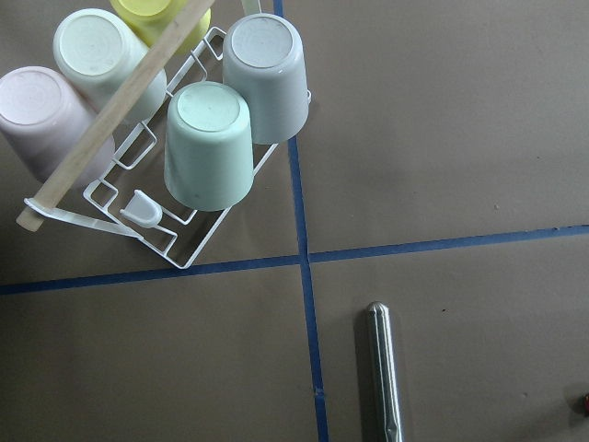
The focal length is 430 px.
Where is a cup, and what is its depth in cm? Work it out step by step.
Position in the image: (262, 45)
Edges: (225, 83), (304, 74)
Size in the image = √((304 - 225)² + (83 - 74)²) = 80 px
Real size ≈ 5.9 cm
Depth = focal length · real size / size in the image = 430 · 5.9 / 80 = 31.7 cm
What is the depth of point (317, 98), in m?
0.458
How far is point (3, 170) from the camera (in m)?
0.448
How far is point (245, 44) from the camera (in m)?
0.299
